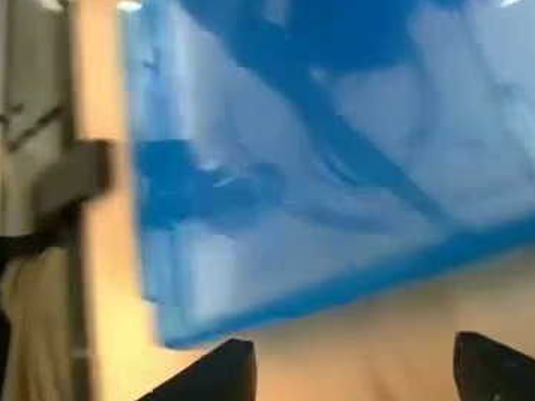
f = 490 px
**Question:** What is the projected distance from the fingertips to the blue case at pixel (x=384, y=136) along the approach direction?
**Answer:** 51 millimeters.

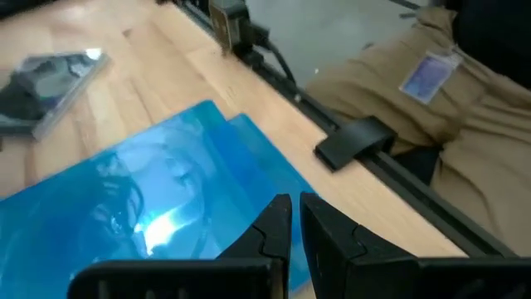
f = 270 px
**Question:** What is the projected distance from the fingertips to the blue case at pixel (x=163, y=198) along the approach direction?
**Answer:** 54 millimeters.

